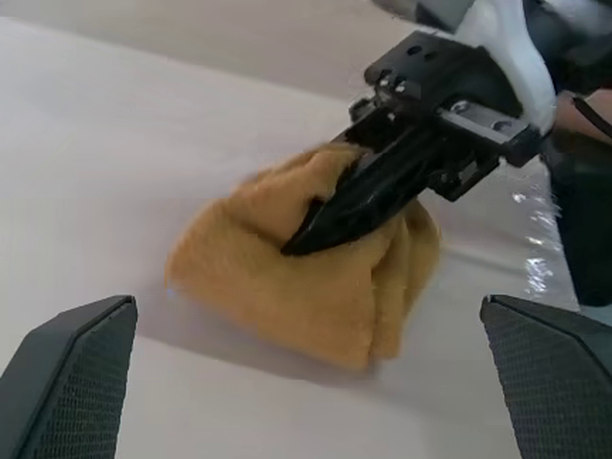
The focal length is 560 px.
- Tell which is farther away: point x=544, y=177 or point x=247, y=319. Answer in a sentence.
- Point x=544, y=177 sits farther back.
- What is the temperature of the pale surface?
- The photo cannot show that.
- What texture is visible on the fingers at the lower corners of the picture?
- They have a fine, grid-like texture.
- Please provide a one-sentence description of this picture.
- A black robotic gripper is in contact with a crumpled mustard-coloured piece of fabric on a pale surface, while two dark grey gripper fingers appear at the lower left and lower right.
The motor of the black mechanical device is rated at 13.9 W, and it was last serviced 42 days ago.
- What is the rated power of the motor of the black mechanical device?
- 13.9 W
